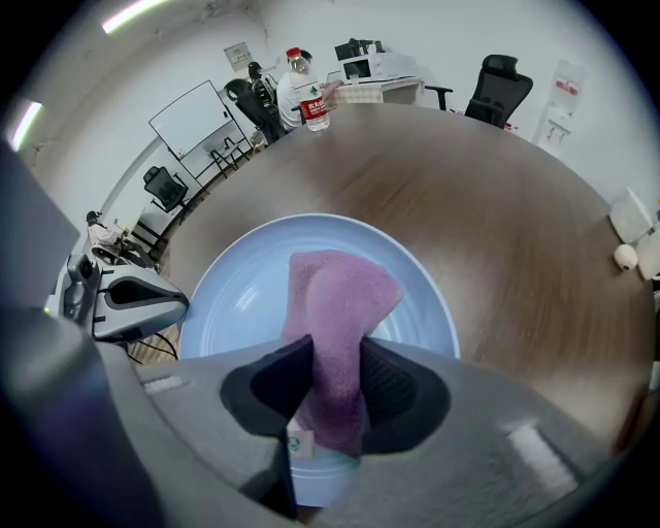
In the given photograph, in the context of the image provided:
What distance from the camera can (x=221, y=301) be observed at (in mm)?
156

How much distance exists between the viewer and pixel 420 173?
7.48 inches

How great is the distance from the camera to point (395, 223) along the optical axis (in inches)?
6.42

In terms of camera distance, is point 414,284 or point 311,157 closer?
point 414,284

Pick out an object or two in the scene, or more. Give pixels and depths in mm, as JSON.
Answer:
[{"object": "pale blue round plate", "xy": [232, 299], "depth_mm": 159}, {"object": "purple terry cloth", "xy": [340, 299], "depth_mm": 101}]

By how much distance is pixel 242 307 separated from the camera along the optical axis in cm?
15.5

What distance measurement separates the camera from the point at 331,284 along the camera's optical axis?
104 millimetres

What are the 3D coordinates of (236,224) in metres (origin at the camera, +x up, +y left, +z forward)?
(0.064, 0.166, 0.246)

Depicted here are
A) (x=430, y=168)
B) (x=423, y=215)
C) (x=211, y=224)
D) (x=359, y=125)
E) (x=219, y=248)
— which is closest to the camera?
(x=423, y=215)

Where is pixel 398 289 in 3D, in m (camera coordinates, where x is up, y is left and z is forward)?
(-0.020, -0.047, 0.106)

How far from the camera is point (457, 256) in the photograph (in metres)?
0.13

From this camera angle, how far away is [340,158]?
0.26m

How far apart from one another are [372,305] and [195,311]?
0.631ft

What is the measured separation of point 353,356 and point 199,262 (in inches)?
11.49

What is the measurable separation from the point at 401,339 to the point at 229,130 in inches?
151.79

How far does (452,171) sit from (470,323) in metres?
0.21

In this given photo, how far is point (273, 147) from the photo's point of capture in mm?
394

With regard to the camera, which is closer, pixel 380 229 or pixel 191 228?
pixel 380 229
